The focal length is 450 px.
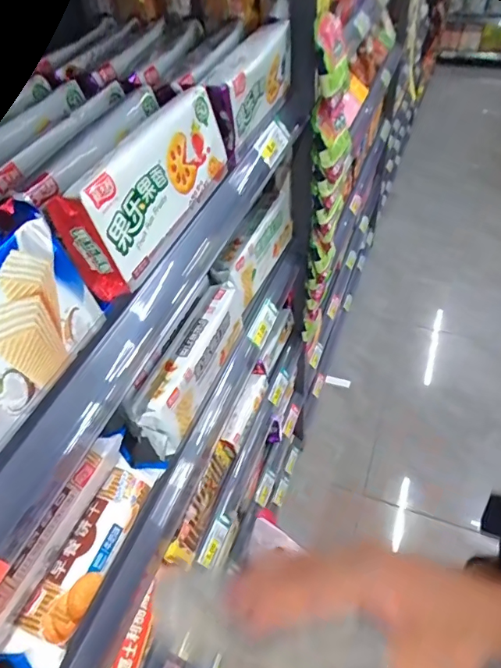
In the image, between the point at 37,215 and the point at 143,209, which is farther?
the point at 143,209

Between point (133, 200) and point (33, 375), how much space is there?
0.553 ft

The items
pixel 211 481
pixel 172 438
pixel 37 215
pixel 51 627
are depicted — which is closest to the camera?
pixel 37 215

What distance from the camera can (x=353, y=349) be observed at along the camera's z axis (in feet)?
5.43

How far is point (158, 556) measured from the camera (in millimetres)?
678

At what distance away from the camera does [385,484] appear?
4.629ft

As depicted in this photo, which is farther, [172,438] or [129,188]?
[172,438]

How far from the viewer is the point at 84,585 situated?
17.84 inches

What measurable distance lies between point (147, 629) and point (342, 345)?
1174 millimetres

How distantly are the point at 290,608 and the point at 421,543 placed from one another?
1.23m

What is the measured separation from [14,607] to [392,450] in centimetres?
124.4

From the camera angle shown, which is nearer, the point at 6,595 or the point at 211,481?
the point at 6,595

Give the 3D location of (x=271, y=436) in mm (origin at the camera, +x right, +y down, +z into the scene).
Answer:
(50, 247, 1088)

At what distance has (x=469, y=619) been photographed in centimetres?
26.3

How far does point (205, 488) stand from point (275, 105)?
60.3 centimetres

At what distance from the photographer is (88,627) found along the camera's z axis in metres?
0.61

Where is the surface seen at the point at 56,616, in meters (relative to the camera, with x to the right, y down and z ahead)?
(-0.186, 0.271, 0.433)

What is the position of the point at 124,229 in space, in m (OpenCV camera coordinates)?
(-0.107, -0.089, 0.384)

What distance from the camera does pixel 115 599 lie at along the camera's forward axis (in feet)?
2.08

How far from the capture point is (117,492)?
49.9 centimetres

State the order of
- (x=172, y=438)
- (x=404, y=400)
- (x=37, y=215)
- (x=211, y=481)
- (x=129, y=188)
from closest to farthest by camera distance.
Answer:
(x=37, y=215) < (x=129, y=188) < (x=172, y=438) < (x=211, y=481) < (x=404, y=400)

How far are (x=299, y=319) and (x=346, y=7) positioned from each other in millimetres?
580

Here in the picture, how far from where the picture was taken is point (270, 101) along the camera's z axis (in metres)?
0.59
